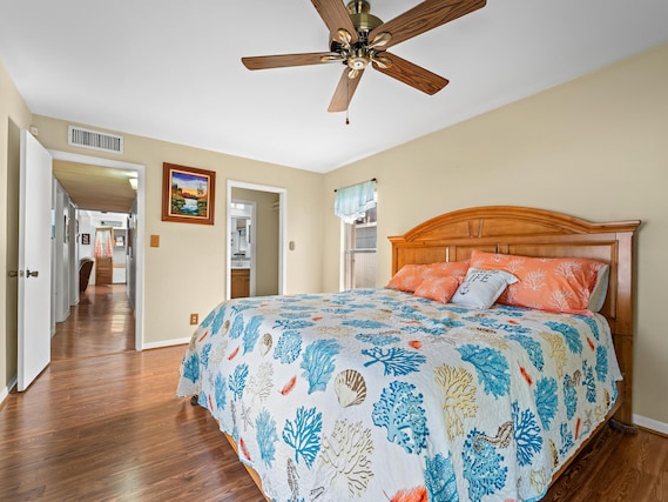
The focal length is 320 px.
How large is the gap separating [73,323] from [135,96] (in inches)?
149

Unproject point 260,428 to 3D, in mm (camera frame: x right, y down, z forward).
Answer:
(-302, 727, 1316)

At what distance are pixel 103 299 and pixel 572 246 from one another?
8.80 m

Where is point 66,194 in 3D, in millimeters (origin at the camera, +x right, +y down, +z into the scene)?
(-4780, -1007, 5799)

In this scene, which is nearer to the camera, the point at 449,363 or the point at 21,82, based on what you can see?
the point at 449,363

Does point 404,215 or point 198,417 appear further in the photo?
point 404,215

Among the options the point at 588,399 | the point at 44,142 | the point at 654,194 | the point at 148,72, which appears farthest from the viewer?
the point at 44,142

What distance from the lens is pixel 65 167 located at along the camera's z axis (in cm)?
420

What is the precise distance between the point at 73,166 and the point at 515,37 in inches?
195

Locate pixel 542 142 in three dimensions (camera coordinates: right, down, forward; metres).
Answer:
(1.65, -0.85, 2.49)

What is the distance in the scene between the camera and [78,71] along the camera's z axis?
240 cm

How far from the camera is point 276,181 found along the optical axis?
15.1 ft

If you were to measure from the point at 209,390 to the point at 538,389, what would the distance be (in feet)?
5.69

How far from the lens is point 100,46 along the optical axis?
2.10 m

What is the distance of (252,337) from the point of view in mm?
1612

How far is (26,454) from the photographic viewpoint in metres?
1.69

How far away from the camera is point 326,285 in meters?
4.98

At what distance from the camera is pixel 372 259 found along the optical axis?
4.21m

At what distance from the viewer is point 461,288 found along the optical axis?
2256mm

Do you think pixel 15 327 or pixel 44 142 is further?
pixel 44 142

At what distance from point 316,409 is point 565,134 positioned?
2.62m

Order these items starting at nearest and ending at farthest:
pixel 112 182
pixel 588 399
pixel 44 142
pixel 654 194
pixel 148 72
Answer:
pixel 588 399 → pixel 654 194 → pixel 148 72 → pixel 44 142 → pixel 112 182

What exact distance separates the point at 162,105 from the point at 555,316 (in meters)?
3.42
